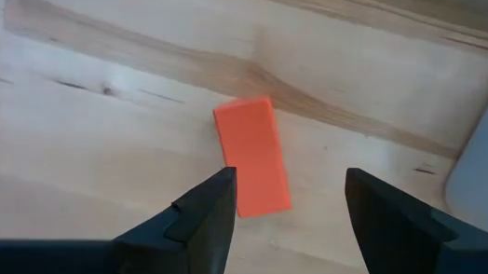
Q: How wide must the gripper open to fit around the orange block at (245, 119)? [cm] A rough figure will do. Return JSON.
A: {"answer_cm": 3}
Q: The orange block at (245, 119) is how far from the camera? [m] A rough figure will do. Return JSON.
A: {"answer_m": 0.15}
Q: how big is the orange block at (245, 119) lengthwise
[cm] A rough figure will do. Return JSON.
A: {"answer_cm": 6}
